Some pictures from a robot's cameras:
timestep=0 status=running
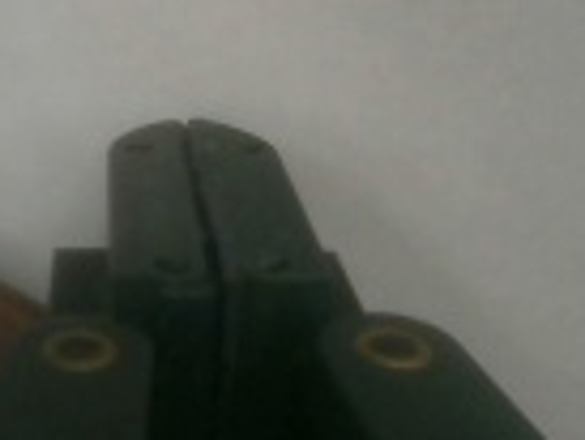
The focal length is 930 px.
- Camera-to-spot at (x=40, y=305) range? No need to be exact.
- 0.09 metres
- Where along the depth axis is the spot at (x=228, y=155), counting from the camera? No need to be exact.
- 0.09 metres
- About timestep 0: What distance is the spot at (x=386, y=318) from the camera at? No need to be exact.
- 0.08 metres
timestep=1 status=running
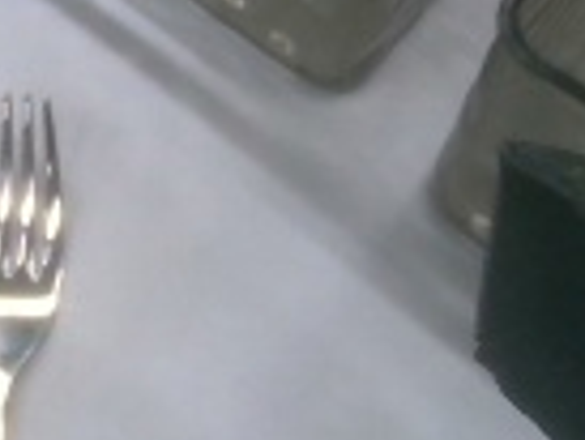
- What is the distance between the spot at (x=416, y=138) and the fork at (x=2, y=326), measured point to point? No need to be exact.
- 0.11 metres
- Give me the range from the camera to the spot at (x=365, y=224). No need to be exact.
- 0.23 metres
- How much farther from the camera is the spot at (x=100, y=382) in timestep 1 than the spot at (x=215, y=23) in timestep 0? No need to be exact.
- 0.09 metres
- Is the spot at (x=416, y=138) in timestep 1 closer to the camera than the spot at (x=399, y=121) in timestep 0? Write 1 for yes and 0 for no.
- 0
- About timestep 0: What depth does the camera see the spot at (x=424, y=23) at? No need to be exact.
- 0.12 metres
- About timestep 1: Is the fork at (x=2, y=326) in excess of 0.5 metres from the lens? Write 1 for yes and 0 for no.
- 0
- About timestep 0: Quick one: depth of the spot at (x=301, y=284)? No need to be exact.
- 0.08 metres
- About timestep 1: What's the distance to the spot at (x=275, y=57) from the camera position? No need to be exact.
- 0.24 metres
